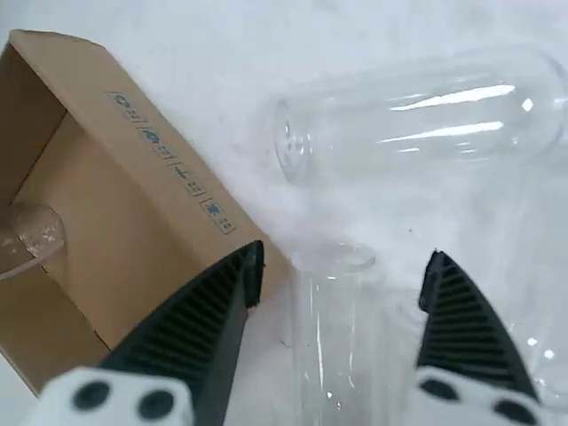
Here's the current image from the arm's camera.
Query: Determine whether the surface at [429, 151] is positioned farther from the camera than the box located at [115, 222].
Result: No.
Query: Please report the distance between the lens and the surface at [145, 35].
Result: 0.210 m from the camera.
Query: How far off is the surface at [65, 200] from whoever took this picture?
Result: Roughly 0.262 m.
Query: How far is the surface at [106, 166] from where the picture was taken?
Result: 0.241 m, roughly.
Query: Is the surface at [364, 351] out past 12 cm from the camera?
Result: Yes.
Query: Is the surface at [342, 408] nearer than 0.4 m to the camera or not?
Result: Yes.
